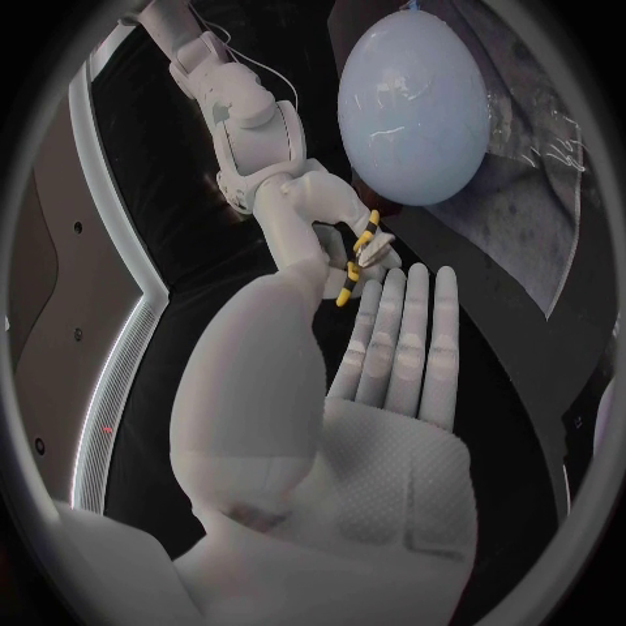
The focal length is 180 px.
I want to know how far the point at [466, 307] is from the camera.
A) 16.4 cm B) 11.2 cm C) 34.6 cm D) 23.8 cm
D) 23.8 cm

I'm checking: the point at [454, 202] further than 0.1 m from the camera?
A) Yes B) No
A) Yes

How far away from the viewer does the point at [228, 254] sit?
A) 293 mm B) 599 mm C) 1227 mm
C) 1227 mm

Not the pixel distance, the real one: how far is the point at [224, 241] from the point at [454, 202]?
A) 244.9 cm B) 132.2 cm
B) 132.2 cm

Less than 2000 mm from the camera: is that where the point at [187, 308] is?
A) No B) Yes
B) Yes

